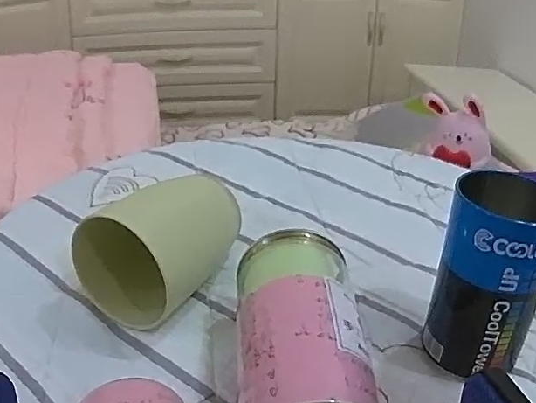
Turning the camera which way, left or right, would succeed in moving the pale green cup toward the centre of the frame?
left
Which vertical line of a 3x3 composition grid lies closer to the pale green cup: right or left?
left
